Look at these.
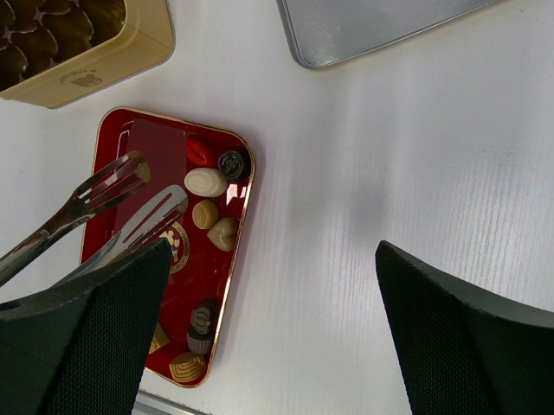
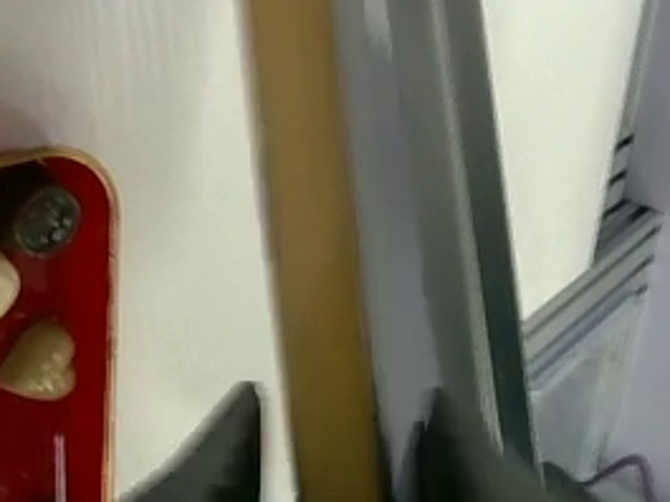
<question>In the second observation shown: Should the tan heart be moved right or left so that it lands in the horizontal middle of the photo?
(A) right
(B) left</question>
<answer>A</answer>
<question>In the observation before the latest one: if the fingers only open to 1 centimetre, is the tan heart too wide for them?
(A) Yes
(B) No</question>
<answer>A</answer>
